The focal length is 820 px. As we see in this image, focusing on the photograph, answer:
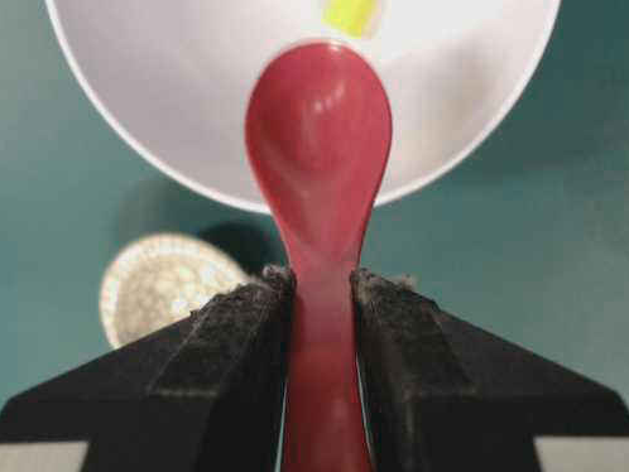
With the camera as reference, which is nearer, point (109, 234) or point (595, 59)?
point (595, 59)

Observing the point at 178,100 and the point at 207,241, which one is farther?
the point at 207,241

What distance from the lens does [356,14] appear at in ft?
0.91

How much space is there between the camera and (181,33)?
289mm

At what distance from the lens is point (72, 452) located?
3.09 inches

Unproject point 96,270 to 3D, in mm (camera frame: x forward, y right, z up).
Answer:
(357, -94, -15)

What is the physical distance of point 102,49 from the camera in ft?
0.86

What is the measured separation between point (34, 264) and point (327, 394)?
246mm

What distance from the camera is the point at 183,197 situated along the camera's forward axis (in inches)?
13.30

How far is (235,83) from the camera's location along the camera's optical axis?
0.959ft

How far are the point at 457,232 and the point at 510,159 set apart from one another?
3.7 centimetres

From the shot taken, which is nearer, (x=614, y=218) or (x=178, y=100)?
(x=178, y=100)

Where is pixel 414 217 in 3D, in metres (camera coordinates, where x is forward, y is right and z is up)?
(0.331, 0.041, 0.007)

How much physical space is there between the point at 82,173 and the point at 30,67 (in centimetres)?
4.6

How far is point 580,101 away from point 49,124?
0.683ft

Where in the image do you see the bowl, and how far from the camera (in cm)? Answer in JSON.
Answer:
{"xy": [139, 53], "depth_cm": 27.4}

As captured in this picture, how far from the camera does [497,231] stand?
0.33 metres

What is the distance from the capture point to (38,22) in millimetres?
322

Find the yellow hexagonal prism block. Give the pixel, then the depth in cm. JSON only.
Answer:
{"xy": [351, 8], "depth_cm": 27.8}

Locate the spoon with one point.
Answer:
[320,153]
